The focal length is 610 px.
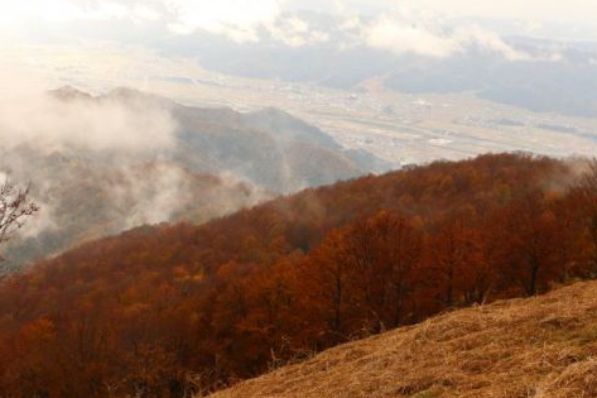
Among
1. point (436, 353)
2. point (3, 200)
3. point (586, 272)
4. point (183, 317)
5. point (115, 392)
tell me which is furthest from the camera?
point (183, 317)

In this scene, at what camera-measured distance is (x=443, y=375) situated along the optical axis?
15101 mm

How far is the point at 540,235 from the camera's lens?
46677mm

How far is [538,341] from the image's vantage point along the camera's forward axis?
1592cm

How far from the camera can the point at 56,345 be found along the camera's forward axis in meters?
72.6

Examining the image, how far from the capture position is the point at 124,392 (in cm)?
5890

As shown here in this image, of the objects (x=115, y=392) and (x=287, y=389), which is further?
(x=115, y=392)

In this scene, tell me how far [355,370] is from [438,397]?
4.43 metres

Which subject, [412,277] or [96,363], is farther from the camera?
[96,363]

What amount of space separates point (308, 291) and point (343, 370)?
108ft

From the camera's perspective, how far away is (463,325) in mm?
19160

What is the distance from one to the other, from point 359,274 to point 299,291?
664 cm

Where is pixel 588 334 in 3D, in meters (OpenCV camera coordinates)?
(7.69, 3.58, 15.23)

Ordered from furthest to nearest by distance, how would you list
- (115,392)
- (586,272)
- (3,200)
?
(115,392) > (586,272) > (3,200)

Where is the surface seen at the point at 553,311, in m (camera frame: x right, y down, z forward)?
(7.94, 3.50, 18.04)

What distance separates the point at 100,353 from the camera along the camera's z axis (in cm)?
7039

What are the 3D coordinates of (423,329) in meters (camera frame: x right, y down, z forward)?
(4.27, 4.42, 20.20)

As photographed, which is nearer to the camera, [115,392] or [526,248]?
[526,248]

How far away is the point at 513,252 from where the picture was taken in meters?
47.7

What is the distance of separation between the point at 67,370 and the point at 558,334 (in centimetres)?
6332

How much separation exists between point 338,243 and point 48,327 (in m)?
44.1

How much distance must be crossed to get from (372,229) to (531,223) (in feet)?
43.9

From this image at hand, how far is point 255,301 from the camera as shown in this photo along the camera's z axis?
62.0 meters
